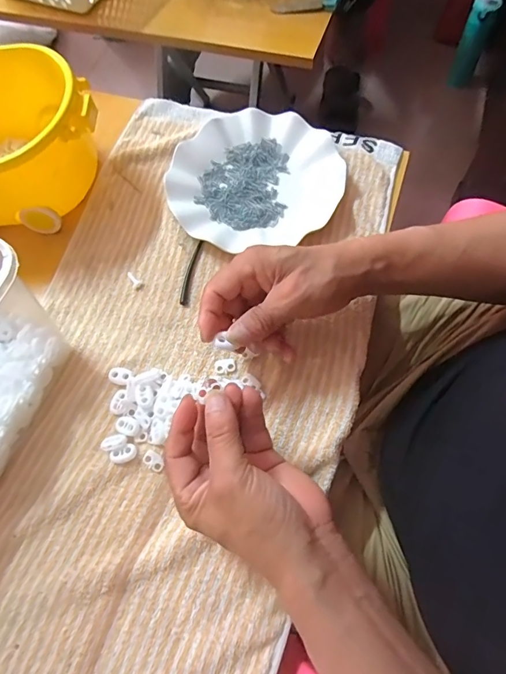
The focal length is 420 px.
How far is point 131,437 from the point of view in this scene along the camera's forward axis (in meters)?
0.360

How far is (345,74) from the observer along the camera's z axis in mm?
1182

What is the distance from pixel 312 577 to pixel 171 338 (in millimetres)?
237

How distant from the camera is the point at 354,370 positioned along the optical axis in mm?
375

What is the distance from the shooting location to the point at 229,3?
618mm

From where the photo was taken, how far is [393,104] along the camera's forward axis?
118.1 centimetres

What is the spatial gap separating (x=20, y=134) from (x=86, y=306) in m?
0.258

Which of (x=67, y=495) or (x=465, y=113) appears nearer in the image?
(x=67, y=495)

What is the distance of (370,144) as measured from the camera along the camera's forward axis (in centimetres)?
48.0

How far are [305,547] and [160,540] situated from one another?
133mm

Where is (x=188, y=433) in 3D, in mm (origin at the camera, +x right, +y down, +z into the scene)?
(-44, 67, 290)

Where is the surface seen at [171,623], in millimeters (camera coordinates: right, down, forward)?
(-60, 210, 309)

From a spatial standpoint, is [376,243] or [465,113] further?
[465,113]

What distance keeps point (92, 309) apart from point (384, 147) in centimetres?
36.2

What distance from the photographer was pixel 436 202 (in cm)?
106.5

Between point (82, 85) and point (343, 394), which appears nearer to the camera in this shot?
point (343, 394)

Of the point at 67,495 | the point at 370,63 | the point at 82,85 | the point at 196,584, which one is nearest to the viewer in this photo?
the point at 196,584

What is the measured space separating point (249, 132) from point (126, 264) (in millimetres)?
205

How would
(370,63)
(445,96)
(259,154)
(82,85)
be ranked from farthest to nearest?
(370,63) → (445,96) → (259,154) → (82,85)

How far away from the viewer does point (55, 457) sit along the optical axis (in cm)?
36.8

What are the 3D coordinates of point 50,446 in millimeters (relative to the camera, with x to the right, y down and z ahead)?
(-179, 97, 374)

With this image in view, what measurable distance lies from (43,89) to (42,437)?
0.372m

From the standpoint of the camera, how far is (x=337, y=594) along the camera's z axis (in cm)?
25.0
